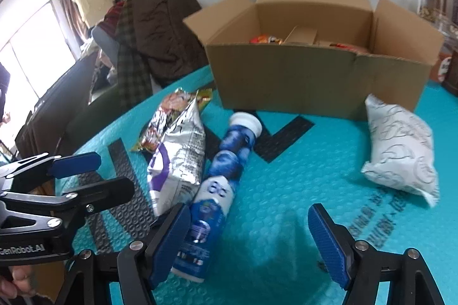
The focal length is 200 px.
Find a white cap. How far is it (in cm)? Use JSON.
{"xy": [248, 121], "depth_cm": 17.5}
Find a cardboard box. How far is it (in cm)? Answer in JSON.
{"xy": [317, 78], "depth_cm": 16.4}
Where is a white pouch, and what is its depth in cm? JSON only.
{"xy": [401, 162], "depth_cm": 11.5}
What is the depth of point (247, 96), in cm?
21.1
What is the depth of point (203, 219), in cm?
12.3
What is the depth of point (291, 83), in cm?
17.9
